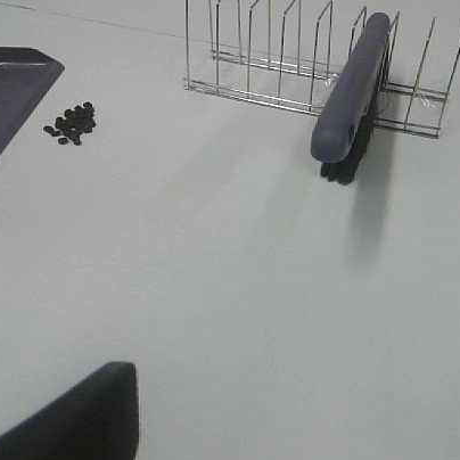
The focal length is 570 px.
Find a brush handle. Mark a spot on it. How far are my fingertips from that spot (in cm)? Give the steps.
Where the fingertips would meet: at (313, 401), depth: about 12.0 cm
Brush handle: at (333, 136), depth: about 39.2 cm
Ahead = object depth - fingertip depth = 39.2 - 12.0 = 27.2 cm
Right of the fingertips: about 1.4 cm
Down from the fingertips: about -11.2 cm
Straight-line distance = sqrt(ahead^2 + right^2 + down^2) = sqrt(27.2^2 + 1.4^2 + (-11.2)^2) = 29.4 cm
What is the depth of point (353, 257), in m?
0.50
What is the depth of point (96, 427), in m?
0.10
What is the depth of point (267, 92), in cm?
66.8
